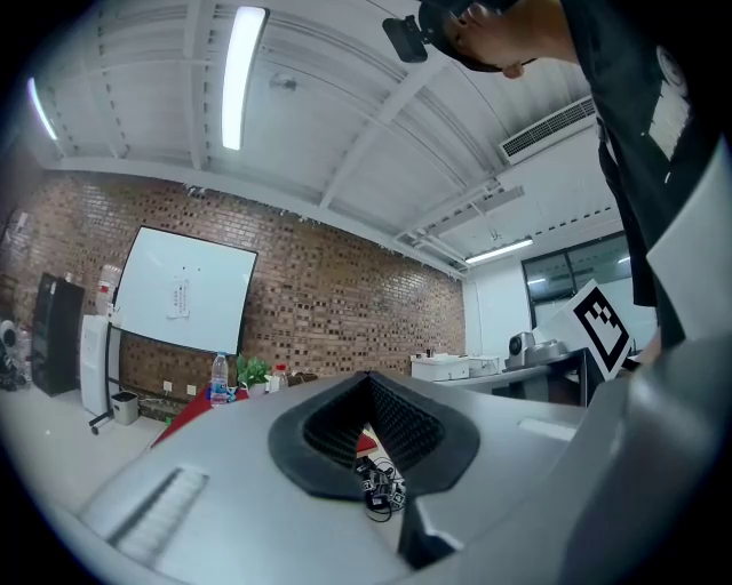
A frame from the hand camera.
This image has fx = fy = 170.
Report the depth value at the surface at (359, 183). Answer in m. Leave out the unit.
2.053

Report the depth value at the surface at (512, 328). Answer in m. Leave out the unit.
2.926

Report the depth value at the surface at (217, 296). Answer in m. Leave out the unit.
1.146

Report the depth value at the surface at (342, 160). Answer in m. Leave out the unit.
1.738

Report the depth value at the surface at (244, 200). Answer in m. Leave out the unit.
1.657

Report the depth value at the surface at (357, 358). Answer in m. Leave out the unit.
2.062

